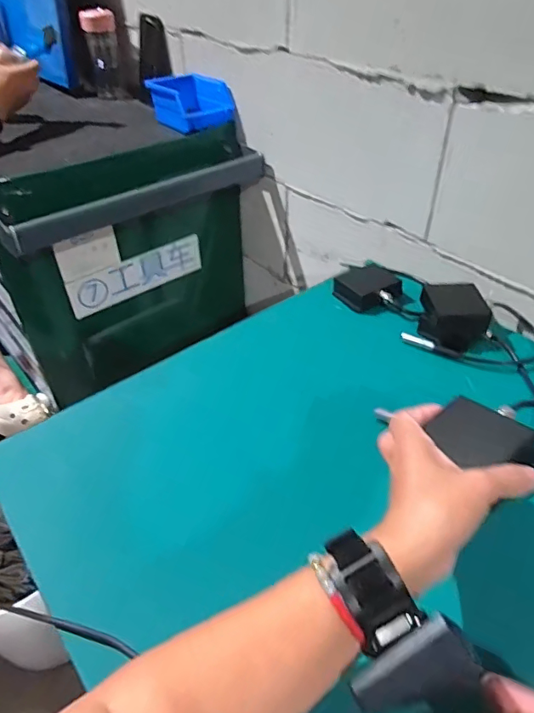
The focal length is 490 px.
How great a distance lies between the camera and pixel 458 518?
0.301 m

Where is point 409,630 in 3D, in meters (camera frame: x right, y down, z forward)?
(0.082, 0.158, 0.283)

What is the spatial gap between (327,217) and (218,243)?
452 millimetres

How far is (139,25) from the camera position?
101.0 cm

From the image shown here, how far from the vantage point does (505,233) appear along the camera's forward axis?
60.1cm

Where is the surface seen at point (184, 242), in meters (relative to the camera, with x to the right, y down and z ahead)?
(-0.160, -0.219, 0.944)

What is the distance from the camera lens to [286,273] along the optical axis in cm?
100.0

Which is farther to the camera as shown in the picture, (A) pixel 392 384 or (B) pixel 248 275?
(B) pixel 248 275

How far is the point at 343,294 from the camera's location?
69.9 cm

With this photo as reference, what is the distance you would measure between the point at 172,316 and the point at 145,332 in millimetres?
90

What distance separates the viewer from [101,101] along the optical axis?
111.7cm

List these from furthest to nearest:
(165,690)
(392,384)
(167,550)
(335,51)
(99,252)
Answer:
(99,252) > (335,51) > (392,384) > (167,550) > (165,690)

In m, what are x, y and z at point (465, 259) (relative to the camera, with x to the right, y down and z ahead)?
(0.264, -0.128, 0.652)

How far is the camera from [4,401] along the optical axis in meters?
1.076

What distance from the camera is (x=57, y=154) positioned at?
31.08 inches

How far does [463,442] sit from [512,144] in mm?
377

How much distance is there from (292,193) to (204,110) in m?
0.220

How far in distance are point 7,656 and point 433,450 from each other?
1.136 meters

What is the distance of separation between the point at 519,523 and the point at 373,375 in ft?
0.697

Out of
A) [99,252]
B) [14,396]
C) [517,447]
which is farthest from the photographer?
[14,396]

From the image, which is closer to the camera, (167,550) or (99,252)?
(167,550)

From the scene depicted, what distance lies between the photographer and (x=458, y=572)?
456 millimetres

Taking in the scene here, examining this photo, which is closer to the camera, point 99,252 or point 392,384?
point 392,384
